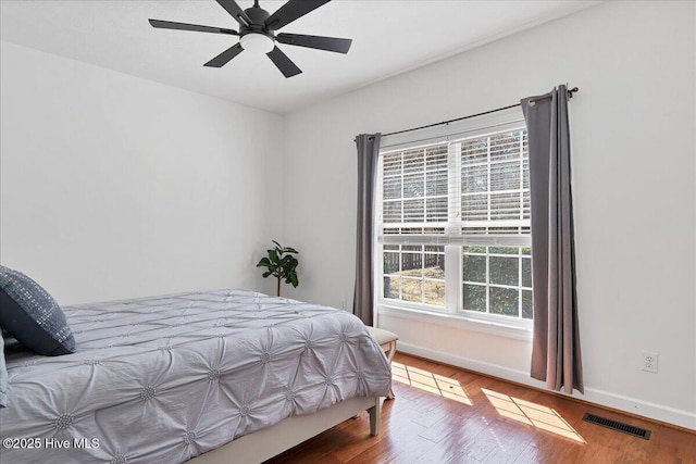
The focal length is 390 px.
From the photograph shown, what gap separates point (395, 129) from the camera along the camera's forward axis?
398 centimetres

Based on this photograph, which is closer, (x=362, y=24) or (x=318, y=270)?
(x=362, y=24)

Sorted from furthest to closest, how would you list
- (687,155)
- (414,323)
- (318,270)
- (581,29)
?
(318,270), (414,323), (581,29), (687,155)

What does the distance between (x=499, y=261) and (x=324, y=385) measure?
1.98 metres

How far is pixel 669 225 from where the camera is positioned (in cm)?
244

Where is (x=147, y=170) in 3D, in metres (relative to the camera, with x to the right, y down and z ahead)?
(-2.11, -0.65, 4.08)

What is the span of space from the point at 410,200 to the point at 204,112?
2.62 metres

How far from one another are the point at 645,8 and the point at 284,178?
401 cm

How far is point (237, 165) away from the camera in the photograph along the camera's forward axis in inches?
191

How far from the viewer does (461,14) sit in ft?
9.36

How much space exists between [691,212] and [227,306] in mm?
2907

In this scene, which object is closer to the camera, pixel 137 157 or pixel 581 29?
pixel 581 29

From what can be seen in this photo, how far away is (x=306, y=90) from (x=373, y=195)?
149cm

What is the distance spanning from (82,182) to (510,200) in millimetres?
3878

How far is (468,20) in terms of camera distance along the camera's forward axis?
293cm

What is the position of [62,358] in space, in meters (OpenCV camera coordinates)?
(-1.06, 0.47, 1.44)

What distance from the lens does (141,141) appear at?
404 cm

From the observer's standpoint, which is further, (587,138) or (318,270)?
(318,270)

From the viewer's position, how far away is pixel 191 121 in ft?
14.5

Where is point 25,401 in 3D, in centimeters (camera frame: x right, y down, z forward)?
(-97, 51, 116)

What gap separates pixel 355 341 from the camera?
7.07 feet

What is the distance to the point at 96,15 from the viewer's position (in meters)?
2.89

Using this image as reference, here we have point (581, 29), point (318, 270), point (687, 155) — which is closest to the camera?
point (687, 155)
